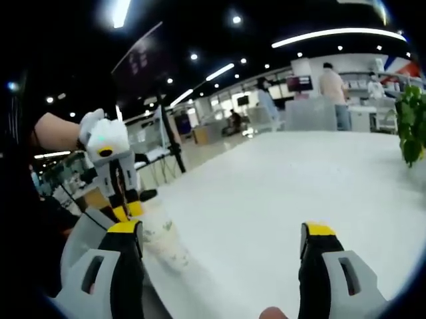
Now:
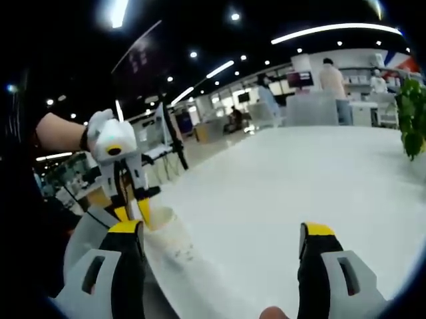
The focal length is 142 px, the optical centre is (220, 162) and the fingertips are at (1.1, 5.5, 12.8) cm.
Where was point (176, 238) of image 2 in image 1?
[172, 242]
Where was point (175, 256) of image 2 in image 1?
[171, 261]
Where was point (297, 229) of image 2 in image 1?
[298, 229]
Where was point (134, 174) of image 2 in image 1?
[127, 175]
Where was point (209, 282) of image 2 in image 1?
[205, 286]
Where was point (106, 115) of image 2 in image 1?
[97, 116]
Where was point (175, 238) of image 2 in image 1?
[171, 242]
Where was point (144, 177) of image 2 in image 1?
[136, 178]
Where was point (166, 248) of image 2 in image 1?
[161, 253]
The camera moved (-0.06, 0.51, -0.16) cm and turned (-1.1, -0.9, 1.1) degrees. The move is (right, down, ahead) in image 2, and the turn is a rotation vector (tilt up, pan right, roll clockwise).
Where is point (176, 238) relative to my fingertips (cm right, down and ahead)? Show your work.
In image 1: (172, 242)
Lens distortion: too large to triangulate
Depth by eye ≈ 19.8 cm
Right of the camera ≈ -7.1 cm
Down from the camera ≈ 12.4 cm
From the fingertips = (right, down, depth) − fingertips = (-7.1, 12.4, 19.8) − (1.1, 5.5, 12.8) = (-8.2, 6.9, 7.0) cm
Is that point where the fingertips would close? no
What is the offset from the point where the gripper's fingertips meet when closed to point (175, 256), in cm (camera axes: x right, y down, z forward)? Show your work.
In image 1: (171, 261)
Lens distortion: too large to triangulate
Depth by eye ≈ 20.2 cm
Right of the camera ≈ -8.0 cm
Down from the camera ≈ 17.0 cm
From the fingertips = (right, down, depth) − fingertips = (-8.0, 17.0, 20.2) − (1.1, 5.5, 12.8) = (-9.1, 11.5, 7.4) cm
Is that point where the fingertips would close? no
